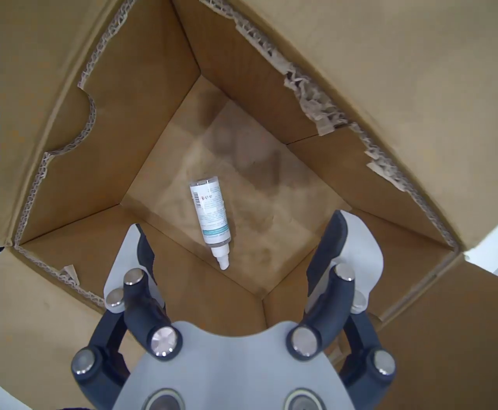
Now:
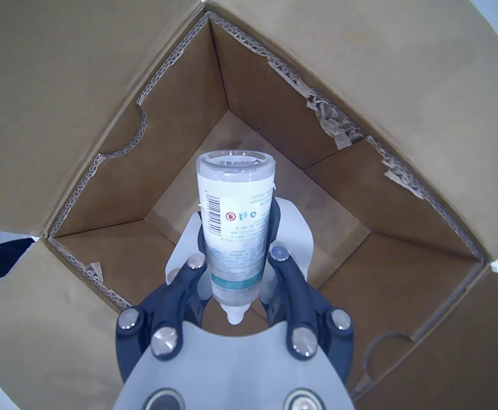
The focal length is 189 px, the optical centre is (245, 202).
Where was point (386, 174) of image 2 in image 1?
[368, 165]
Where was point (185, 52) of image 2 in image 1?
[130, 16]
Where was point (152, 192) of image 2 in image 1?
[123, 177]
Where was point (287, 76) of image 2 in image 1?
[260, 46]
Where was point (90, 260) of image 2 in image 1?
[63, 263]
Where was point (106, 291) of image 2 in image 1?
[85, 294]
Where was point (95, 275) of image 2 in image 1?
[70, 279]
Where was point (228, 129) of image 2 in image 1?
[202, 101]
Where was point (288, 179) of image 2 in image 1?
[270, 156]
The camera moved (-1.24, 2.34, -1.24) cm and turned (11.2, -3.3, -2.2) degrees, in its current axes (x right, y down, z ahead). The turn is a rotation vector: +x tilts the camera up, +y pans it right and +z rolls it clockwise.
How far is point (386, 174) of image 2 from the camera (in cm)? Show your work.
Match in image 1: (368, 165)
Lens distortion: too large to triangulate
Estimated depth: about 14.3 cm
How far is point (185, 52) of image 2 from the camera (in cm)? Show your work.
Match in image 1: (130, 16)
Lens distortion: too large to triangulate
Estimated depth: about 13.7 cm
